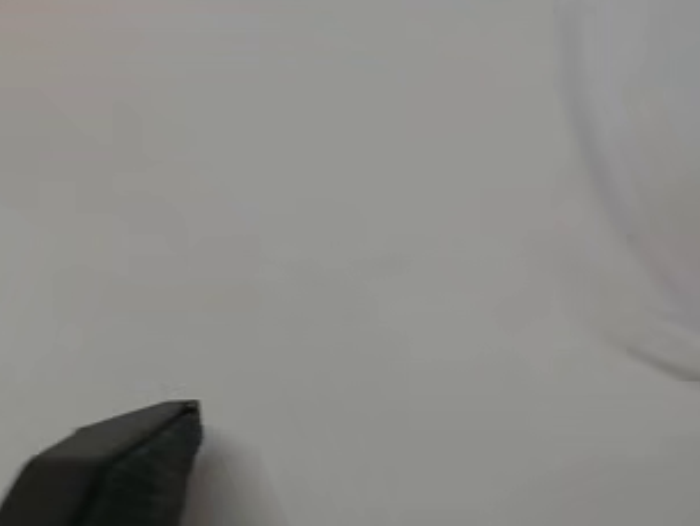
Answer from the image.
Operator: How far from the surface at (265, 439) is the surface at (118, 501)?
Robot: ~0.034 meters
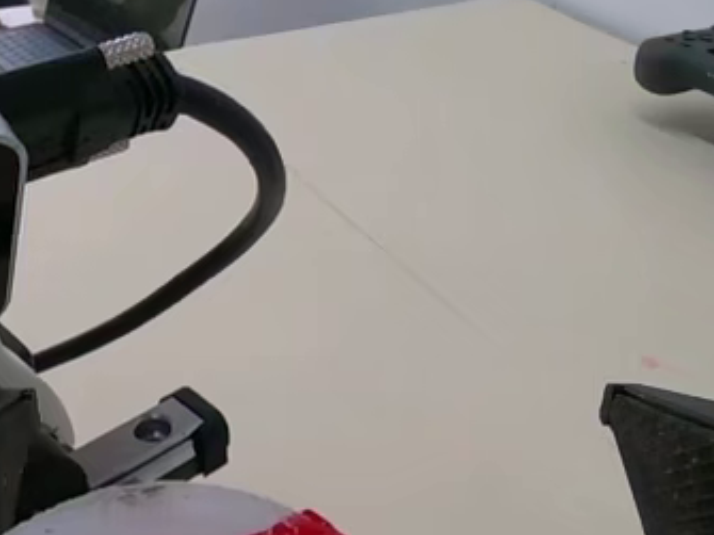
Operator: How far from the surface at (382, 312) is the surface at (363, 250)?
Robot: ~0.060 meters
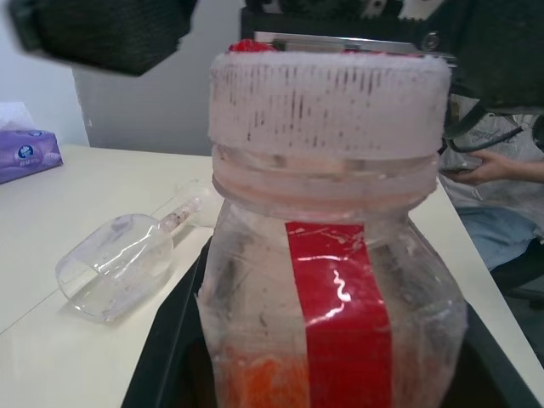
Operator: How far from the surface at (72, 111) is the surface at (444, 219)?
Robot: ~0.818 meters
